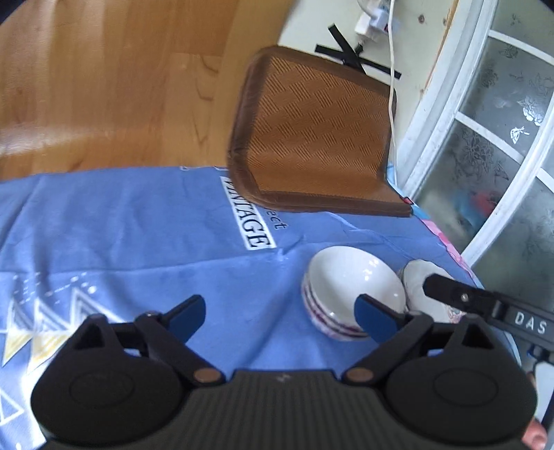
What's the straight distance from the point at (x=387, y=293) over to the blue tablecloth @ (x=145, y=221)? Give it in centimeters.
~27.1 cm
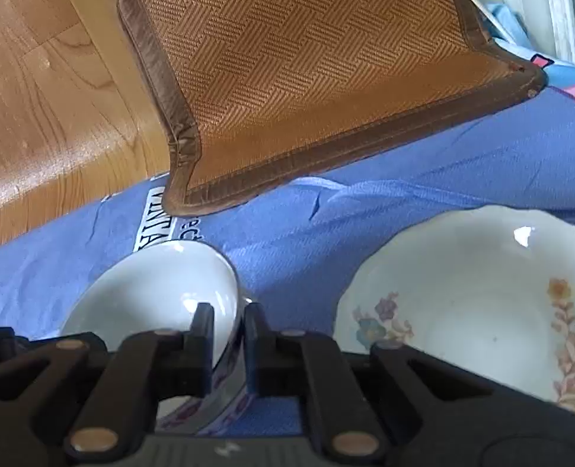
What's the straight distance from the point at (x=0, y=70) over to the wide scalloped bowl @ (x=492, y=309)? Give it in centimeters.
~53.5 cm
